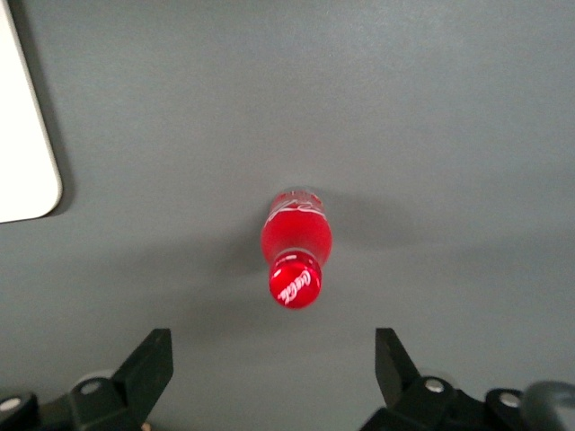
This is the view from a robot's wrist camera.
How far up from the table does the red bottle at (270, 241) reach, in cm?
17

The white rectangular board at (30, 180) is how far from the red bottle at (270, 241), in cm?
27

